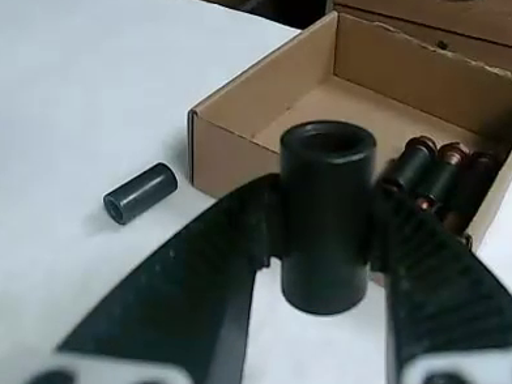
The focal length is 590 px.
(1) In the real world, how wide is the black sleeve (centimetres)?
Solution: 1.8
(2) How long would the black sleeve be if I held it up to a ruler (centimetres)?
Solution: 4.2
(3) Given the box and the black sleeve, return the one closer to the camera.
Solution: black sleeve
